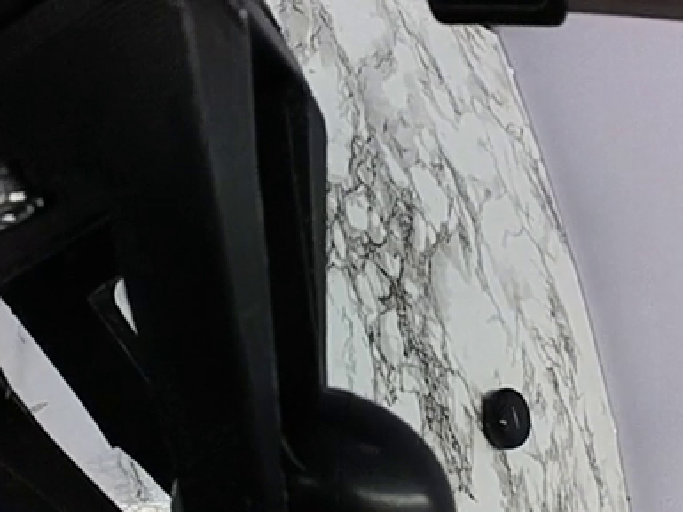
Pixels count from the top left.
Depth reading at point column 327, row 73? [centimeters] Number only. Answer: 47.4
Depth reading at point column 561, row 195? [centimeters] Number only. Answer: 71.6
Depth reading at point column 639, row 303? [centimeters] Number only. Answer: 63.6
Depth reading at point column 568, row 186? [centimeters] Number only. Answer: 71.0
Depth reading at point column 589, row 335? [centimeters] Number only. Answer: 63.7
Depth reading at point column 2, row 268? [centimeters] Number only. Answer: 6.0
